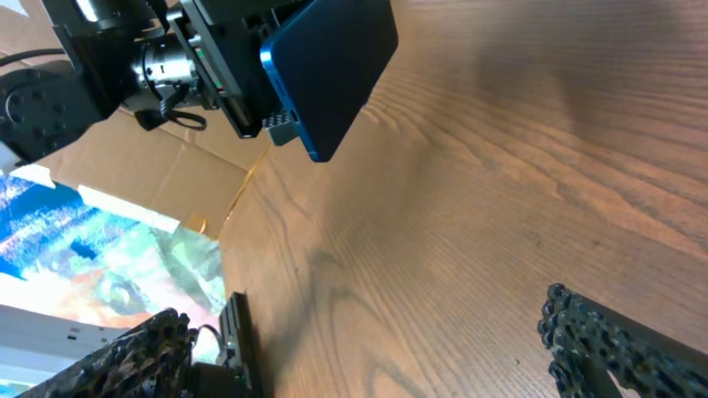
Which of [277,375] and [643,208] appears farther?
[277,375]

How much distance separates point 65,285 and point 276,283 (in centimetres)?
69.3

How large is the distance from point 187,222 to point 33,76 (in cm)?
75.1

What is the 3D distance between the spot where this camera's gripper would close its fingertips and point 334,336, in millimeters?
335

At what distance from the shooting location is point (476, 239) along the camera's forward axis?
308 millimetres

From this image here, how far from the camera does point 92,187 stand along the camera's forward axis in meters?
0.834

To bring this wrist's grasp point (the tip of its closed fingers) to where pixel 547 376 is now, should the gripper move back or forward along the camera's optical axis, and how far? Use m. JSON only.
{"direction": "forward", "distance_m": 0.128}

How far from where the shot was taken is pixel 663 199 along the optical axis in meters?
0.213

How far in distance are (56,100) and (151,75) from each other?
0.064 metres

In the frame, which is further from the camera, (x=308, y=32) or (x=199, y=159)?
(x=199, y=159)

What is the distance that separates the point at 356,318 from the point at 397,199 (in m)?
0.141

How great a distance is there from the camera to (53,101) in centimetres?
24.5

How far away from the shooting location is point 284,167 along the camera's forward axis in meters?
0.769

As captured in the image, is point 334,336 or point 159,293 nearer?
point 334,336

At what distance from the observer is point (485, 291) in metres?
0.282

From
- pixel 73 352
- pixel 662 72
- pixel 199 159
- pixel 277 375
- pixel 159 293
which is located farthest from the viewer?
pixel 159 293

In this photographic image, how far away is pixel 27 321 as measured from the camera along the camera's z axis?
365 millimetres

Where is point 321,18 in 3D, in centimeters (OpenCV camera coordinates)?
(-1.6, -10.0, 19.9)

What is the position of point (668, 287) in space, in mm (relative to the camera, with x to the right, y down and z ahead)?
(174, 50, 195)

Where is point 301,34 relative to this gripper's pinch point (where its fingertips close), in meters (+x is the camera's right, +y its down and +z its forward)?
(-0.025, -0.118, 0.089)

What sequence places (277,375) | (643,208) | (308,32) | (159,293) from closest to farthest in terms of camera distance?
(308,32)
(643,208)
(277,375)
(159,293)

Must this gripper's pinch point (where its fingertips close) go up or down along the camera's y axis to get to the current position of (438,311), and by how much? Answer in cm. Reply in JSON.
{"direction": "down", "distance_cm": 6.3}

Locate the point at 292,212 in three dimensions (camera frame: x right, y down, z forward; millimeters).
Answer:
(-103, 28, 640)

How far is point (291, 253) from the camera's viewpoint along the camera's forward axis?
574 millimetres

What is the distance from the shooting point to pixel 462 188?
34.4 centimetres

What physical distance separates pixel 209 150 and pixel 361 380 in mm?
718

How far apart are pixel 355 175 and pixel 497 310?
294 millimetres
